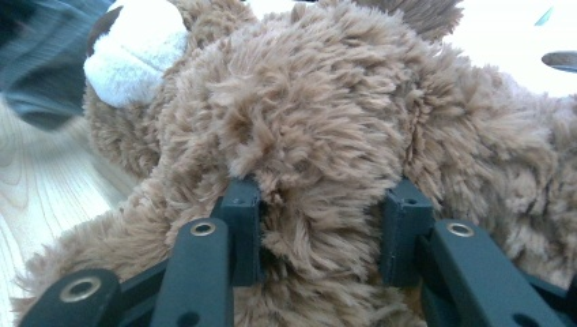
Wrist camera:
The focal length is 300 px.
Q: Which one's further back, the spot at pixel (x=260, y=301) or the spot at pixel (x=63, y=179)?
A: the spot at pixel (x=63, y=179)
Q: what is distance of the spot at pixel (x=438, y=87) to the camera
A: 9 centimeters
Q: What is the direct line distance between the spot at pixel (x=457, y=131) and the spot at pixel (x=260, y=301)?
A: 7 centimeters
Q: What's the camera's distance to the spot at pixel (x=227, y=215)?
A: 7 centimeters
